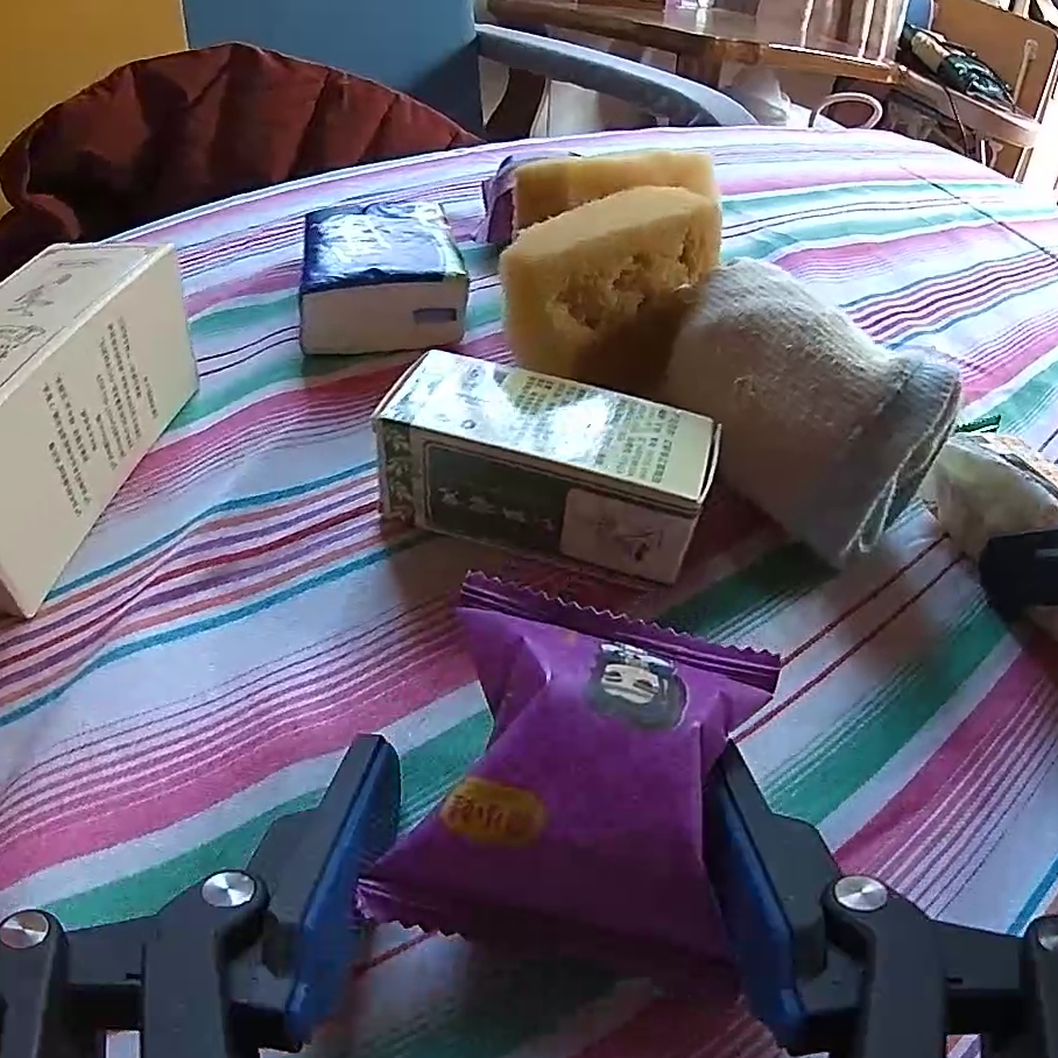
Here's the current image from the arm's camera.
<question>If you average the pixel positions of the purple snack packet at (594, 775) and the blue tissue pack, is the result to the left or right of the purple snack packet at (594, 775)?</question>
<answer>left</answer>
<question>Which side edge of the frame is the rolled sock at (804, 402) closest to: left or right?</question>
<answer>right</answer>
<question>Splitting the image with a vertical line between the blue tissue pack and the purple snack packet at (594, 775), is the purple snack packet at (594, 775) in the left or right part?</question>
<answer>right</answer>
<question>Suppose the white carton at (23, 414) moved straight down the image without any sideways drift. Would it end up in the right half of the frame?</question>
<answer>no</answer>
